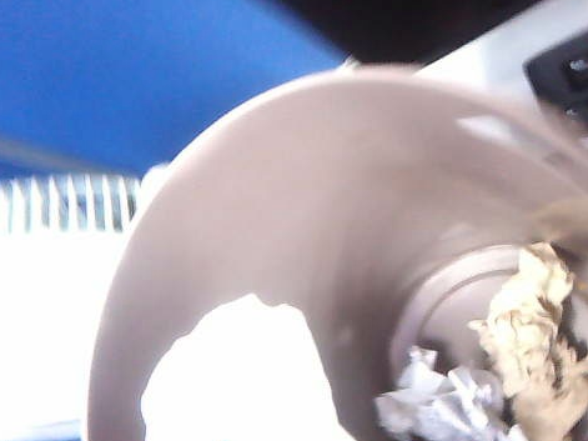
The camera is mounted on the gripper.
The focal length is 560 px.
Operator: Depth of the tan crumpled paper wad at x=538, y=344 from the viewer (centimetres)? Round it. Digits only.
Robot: 33
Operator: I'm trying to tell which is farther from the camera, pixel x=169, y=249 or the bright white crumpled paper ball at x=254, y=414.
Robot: pixel x=169, y=249
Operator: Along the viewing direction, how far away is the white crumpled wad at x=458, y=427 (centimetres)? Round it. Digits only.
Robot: 34
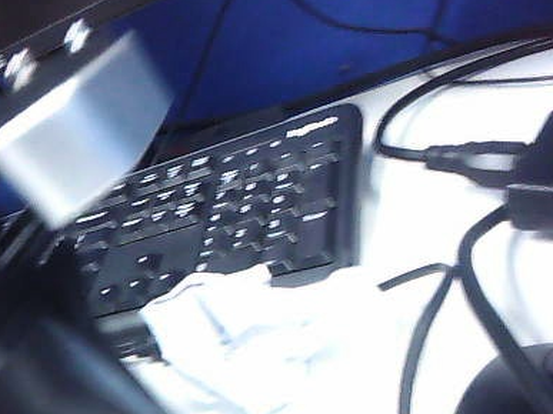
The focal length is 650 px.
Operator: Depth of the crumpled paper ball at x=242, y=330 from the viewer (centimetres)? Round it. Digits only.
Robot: 23
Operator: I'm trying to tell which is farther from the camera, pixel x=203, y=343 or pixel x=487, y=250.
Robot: pixel x=487, y=250
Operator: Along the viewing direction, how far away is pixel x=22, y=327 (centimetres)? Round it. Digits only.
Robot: 17
